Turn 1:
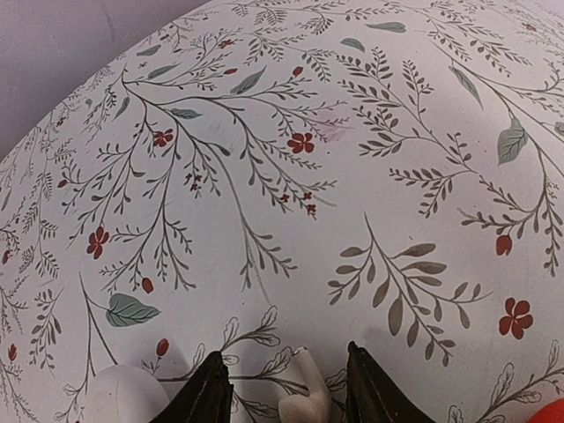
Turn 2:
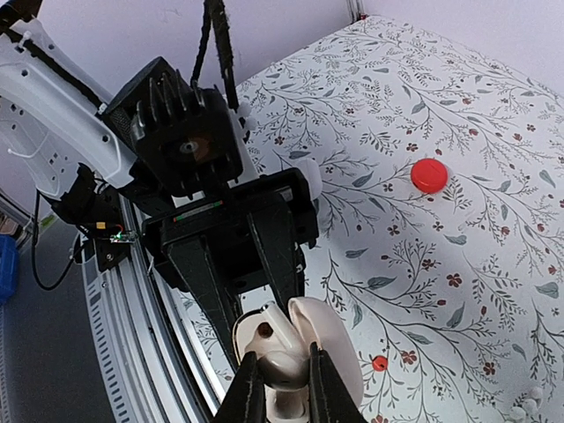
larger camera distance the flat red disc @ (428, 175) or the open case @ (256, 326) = The flat red disc.
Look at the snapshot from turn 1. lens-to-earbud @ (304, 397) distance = 0.092m.
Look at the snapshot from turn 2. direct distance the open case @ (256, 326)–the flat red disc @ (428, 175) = 0.313m.
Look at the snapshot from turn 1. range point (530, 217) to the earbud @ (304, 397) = 0.123m.
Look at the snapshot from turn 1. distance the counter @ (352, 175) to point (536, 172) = 0.098m.
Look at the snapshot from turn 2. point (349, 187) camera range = 0.389m.
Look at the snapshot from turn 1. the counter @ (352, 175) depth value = 0.134m.
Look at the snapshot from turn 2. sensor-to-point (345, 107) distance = 0.478m.
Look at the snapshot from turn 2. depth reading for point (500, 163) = 0.335m.
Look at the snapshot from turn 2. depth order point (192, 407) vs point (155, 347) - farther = Point (155, 347).
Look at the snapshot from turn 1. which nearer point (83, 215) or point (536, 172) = Point (536, 172).
